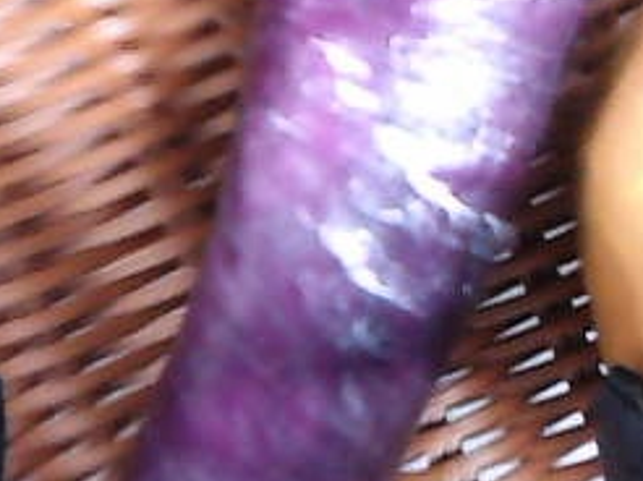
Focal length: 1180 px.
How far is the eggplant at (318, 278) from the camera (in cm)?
12.2
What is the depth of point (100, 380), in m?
0.167
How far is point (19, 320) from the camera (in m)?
0.166
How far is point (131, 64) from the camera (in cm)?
16.6
